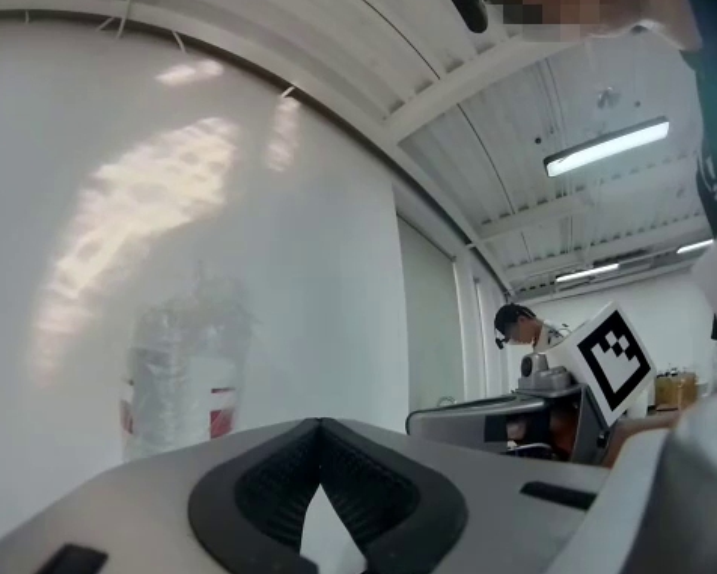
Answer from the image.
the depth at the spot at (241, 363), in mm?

609

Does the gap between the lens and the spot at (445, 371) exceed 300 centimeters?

No.

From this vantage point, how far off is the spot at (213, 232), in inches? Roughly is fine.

26

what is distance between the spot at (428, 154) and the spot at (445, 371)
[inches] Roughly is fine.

73

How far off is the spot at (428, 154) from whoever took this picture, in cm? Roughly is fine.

181

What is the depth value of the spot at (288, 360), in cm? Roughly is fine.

73

